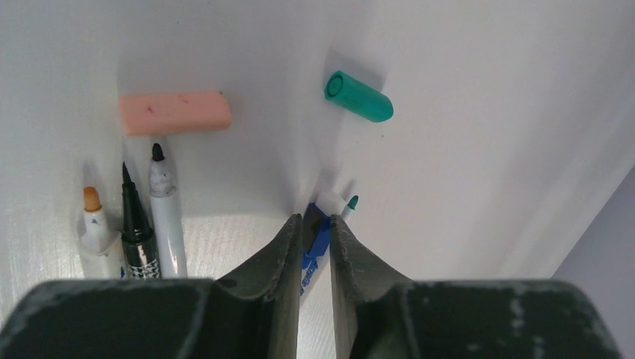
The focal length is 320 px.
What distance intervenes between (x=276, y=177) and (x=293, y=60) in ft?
0.156

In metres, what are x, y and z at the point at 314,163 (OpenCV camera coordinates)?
(-0.002, -0.008, 0.143)

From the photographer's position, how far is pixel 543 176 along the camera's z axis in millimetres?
302

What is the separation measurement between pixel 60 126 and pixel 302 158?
82 mm

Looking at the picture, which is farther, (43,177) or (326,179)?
(326,179)

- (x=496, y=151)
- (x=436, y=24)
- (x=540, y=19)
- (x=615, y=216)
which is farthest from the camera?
(x=615, y=216)

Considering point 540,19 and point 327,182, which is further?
point 540,19

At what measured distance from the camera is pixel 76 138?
3.56 inches

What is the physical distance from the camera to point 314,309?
8.04 inches

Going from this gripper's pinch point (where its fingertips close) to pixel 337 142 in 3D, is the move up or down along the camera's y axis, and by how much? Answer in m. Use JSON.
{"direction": "up", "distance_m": 0.035}

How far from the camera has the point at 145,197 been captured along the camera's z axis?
10.7 centimetres

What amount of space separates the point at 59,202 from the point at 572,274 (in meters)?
0.750

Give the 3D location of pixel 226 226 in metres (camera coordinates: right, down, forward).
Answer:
(-0.039, 0.019, 0.134)

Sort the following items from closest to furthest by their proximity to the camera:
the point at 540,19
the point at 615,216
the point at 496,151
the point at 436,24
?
the point at 436,24 < the point at 540,19 < the point at 496,151 < the point at 615,216

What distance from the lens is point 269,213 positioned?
0.143 m

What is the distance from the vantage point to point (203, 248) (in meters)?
0.133

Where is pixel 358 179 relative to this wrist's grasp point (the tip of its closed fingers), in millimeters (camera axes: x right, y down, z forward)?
(21, -18, 14)

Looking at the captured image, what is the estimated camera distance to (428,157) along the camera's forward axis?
187 millimetres

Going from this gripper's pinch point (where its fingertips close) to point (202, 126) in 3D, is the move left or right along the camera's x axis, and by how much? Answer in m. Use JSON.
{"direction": "left", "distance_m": 0.035}

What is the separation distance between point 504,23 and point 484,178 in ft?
0.371

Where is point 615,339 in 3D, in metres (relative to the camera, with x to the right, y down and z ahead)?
(0.507, 0.273, 0.547)

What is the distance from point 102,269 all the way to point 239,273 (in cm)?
5.6

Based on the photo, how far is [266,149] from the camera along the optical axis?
12.6 cm

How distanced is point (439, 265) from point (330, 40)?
8.84 inches

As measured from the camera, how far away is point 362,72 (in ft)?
0.432

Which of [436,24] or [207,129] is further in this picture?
[436,24]

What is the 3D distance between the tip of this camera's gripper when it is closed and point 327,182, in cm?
1.8
